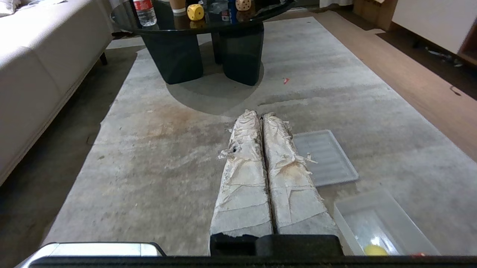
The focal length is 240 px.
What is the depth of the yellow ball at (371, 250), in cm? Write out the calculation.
Real size ≈ 5.6 cm
Edges: (363, 250), (385, 250)
Size in pixels = 385 - 363 = 22 px
Depth = focal length × real size / size in pixels = 240 × 5.6 / 22 = 61.1 cm
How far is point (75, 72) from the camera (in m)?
1.244
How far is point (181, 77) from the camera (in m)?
1.456
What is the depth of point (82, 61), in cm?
132.3
